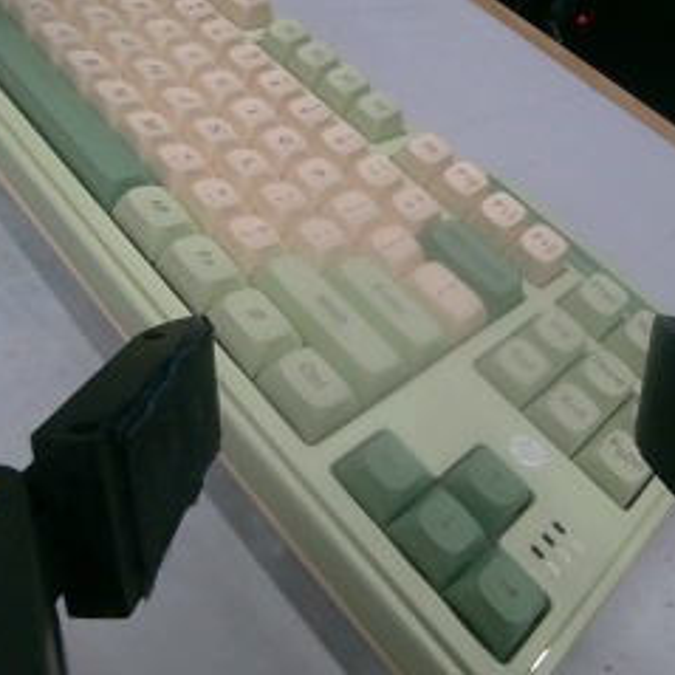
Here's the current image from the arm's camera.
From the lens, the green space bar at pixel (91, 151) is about 0.185 metres away.
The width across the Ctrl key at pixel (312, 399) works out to 0.022 metres.
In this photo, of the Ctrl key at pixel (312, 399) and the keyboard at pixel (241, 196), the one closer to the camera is the Ctrl key.
